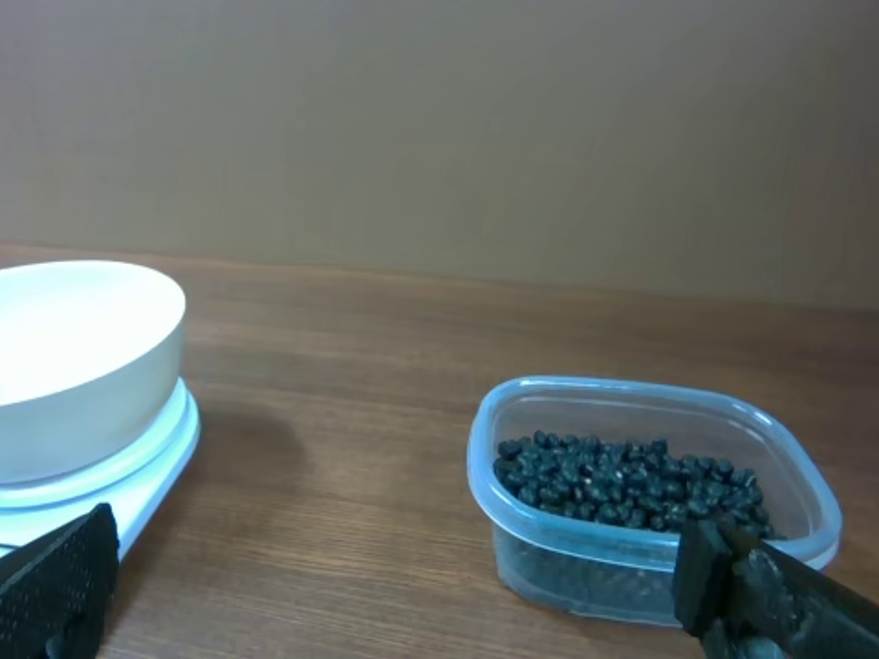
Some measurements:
Question: camera to the bowl seen at [6, 374] distance pls
Answer: 375 millimeters

Question: Lateral offset, tool tip to the bowl seen at [6, 374]?
Answer: 256 millimeters left

